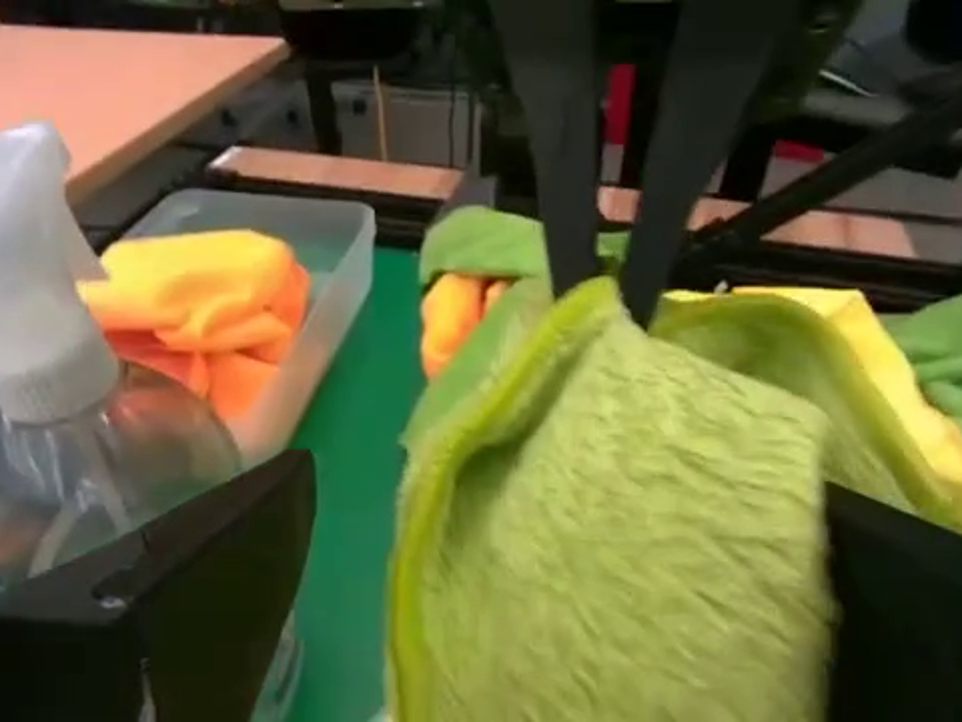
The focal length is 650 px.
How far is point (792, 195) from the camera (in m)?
0.472
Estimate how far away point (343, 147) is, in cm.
245.5
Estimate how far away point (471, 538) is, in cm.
9.7
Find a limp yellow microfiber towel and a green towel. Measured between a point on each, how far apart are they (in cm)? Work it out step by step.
Limp yellow microfiber towel: pixel (195, 307), depth ≈ 38.9 cm
Green towel: pixel (956, 339), depth ≈ 42.3 cm
Gap across the image ≈ 48.8 cm
Depth gap = 42.3 − 38.9 = 3.4 cm
Total distance = √(gap across the image² + depth gap²) = √(48.8² + 3.4²) = 48.9 cm
